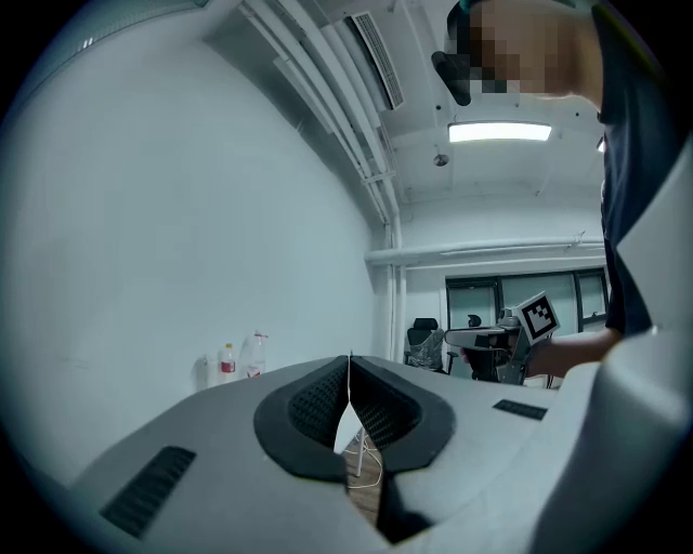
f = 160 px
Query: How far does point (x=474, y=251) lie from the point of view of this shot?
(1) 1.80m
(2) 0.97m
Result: 1
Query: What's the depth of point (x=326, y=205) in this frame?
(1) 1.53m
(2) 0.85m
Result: 1
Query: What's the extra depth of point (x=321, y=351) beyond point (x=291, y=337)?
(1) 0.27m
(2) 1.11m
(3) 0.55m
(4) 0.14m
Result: 1
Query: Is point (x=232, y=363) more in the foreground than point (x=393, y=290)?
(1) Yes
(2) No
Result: 1
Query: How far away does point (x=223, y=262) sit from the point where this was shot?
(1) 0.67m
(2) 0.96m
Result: 1
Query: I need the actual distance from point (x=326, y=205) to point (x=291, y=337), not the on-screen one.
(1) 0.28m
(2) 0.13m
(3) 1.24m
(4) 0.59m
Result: 3
